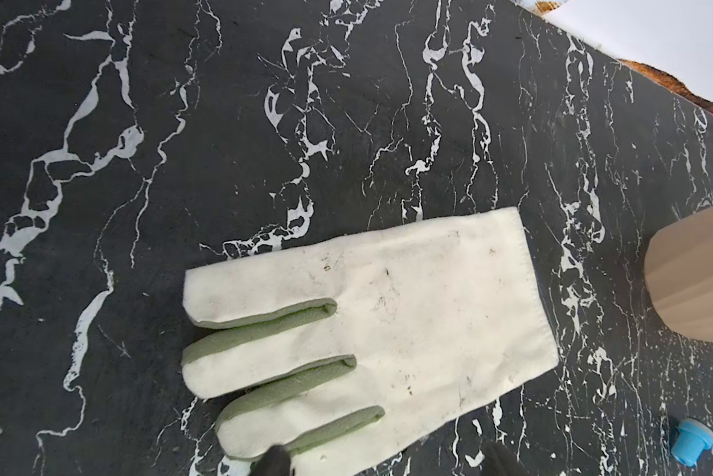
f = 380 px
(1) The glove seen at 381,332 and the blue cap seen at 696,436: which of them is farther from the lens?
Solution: the blue cap
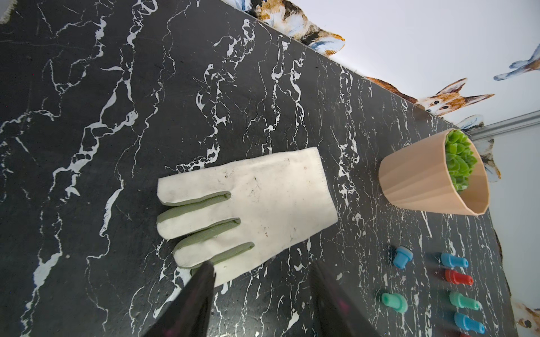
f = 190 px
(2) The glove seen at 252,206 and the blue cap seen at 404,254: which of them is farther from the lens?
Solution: the blue cap
